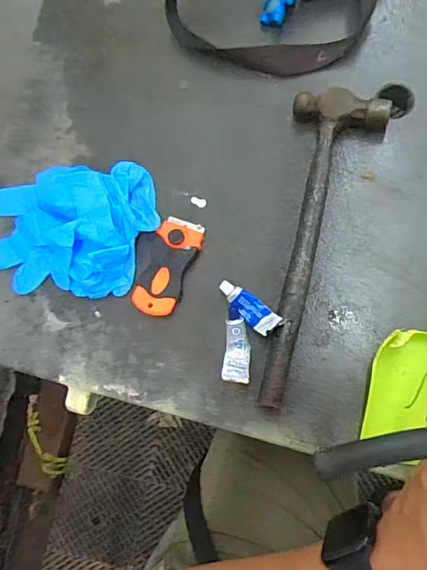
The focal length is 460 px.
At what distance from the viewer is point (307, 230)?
41.5cm

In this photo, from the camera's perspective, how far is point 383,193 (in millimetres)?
430

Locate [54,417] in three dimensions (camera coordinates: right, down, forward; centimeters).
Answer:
(-41.9, 36.4, 125.0)

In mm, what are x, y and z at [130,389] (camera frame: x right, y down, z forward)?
(-78, 103, 442)

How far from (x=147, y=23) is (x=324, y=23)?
18.0cm

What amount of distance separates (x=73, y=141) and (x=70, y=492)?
884 mm

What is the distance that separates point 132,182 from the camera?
478 mm

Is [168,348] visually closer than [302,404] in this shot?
No

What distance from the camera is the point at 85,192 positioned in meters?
0.48

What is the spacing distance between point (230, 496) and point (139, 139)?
1.288 ft

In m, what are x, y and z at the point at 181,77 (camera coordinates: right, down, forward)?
(-0.029, -0.205, 0.505)

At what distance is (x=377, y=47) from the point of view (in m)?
0.47

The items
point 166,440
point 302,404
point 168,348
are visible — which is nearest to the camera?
point 302,404

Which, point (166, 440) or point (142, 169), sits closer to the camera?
point (142, 169)

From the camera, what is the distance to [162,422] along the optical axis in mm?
1065

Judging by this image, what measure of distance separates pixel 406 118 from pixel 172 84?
23.5 centimetres

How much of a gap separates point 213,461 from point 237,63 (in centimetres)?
43.5

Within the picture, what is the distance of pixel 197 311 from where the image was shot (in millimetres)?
440

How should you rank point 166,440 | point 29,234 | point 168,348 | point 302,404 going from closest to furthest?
point 302,404 → point 168,348 → point 29,234 → point 166,440

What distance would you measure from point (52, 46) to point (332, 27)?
0.30 meters

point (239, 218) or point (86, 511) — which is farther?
point (86, 511)

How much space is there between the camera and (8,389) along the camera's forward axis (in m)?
1.14

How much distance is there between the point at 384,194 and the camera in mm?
429
